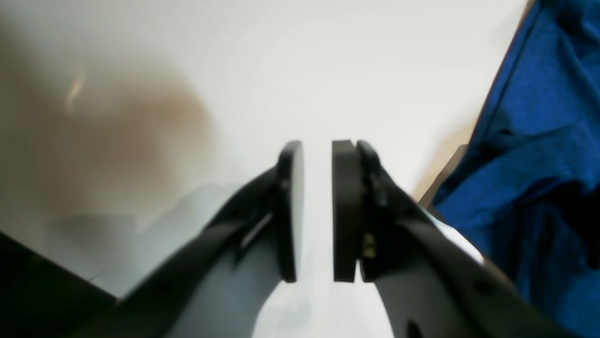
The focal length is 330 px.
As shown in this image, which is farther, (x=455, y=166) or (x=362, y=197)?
(x=455, y=166)

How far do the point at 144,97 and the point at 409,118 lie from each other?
18.1 centimetres

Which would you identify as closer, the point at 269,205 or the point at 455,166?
the point at 269,205

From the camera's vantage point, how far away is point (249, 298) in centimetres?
8.5

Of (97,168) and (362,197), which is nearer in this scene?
(362,197)

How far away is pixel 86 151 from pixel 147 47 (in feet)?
0.266

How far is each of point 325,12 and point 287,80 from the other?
0.186 feet

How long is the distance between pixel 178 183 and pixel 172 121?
0.139 ft

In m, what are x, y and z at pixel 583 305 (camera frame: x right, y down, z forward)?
(0.180, 0.087, 0.193)

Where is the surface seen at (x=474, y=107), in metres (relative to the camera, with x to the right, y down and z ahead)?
(0.121, -0.042, 0.221)

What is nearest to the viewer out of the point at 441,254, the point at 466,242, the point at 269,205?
the point at 441,254

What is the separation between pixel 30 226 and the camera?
0.749 ft

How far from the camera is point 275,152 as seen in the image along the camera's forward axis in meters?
0.225

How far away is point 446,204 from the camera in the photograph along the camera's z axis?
206mm

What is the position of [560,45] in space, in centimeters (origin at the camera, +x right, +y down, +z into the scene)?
(18.7, -8.9, 22.4)

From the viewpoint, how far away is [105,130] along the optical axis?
0.234m

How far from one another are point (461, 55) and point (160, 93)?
21.1 cm

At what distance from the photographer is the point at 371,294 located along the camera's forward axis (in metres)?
0.208

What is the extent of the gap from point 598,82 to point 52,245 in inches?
15.40

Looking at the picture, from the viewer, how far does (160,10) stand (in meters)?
0.242

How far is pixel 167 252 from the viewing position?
0.726 feet

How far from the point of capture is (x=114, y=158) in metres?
0.231

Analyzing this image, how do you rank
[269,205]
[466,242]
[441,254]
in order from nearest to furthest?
1. [441,254]
2. [269,205]
3. [466,242]
